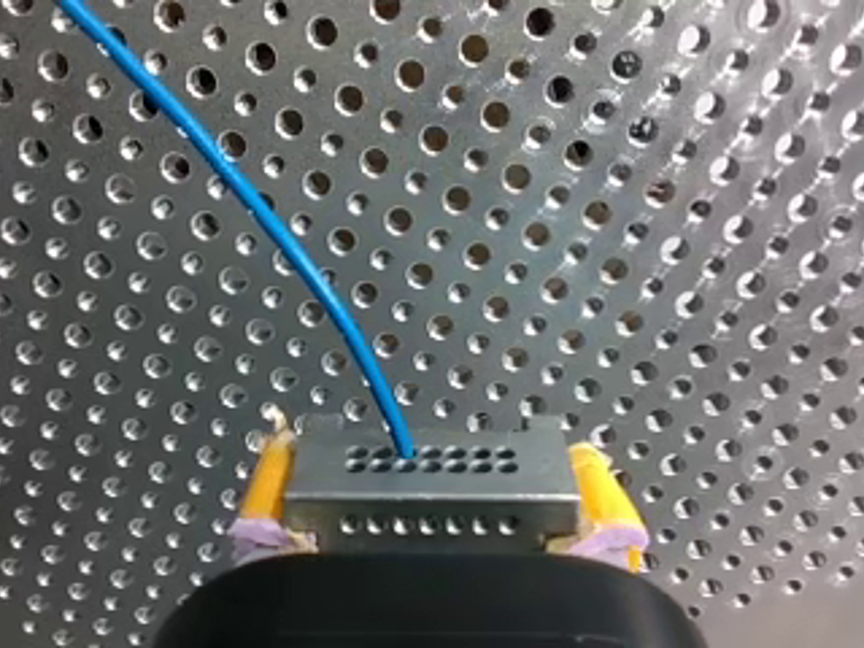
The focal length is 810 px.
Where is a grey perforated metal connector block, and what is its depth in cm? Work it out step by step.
Pixel: (479, 495)
Edge pixels: (292, 483), (573, 483)
Span in pixels = 573 - 292 = 281 px
Actual span ≈ 3.9 cm
Distance from the camera = focal length · actual span / span in pixels = 810 · 3.9 / 281 = 11.2 cm
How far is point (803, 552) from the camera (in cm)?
31.2
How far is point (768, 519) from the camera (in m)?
0.31
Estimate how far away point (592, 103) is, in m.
0.24
